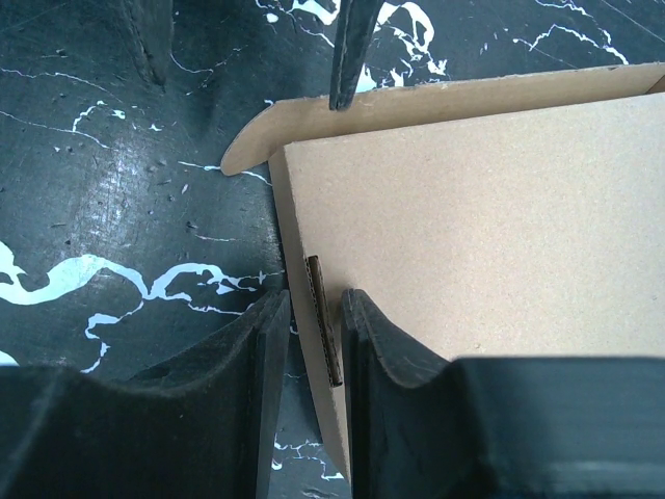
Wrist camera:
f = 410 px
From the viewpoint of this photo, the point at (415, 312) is 0.16 m away.
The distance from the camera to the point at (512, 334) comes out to 0.17 m.
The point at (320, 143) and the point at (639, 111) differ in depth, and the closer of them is the point at (320, 143).
